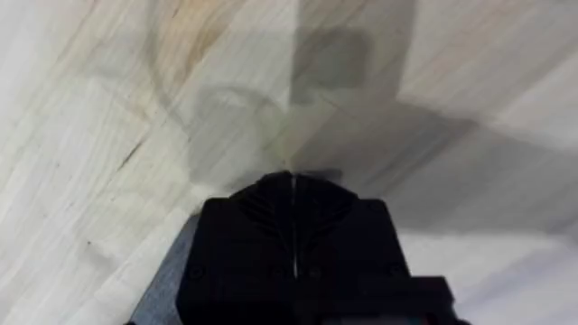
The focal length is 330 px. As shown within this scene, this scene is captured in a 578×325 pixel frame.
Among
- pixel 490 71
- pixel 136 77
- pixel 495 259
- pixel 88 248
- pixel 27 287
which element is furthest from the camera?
pixel 27 287

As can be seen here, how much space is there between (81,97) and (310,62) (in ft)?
0.479

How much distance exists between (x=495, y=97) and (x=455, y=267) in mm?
117

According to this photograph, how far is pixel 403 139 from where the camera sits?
19.3 cm

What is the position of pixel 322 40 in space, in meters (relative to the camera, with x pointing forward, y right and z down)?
(0.177, 0.016, -0.063)

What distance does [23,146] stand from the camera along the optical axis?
9.05 inches

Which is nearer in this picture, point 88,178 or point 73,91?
point 73,91

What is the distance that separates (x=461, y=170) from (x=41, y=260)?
0.329 metres

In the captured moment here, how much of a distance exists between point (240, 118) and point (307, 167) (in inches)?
2.02

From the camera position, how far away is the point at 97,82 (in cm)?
20.3

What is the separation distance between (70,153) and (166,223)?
0.080m

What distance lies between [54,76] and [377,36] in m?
0.196

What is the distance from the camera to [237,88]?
194 mm

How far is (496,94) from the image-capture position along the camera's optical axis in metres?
0.177

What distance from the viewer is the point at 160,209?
0.237 m

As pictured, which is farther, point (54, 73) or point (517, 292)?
point (517, 292)

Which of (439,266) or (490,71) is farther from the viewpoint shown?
(439,266)

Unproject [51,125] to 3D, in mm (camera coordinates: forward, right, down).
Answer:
(220, -161, -22)

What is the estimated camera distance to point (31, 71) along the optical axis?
0.206 metres

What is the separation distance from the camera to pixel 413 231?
0.715 feet

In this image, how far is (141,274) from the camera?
10.50 inches

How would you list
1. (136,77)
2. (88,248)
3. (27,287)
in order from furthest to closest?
1. (27,287)
2. (88,248)
3. (136,77)

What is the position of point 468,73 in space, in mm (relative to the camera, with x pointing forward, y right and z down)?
(175, 93, -45)
